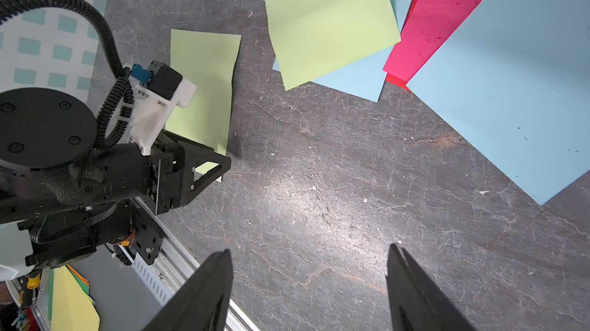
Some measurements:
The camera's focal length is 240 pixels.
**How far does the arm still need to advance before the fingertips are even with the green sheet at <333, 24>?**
25.4 cm

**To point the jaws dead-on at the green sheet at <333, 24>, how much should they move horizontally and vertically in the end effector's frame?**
right by 3.2 cm / up by 6.6 cm

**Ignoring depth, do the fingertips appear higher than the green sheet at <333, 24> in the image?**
no

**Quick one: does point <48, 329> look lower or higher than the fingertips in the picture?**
lower

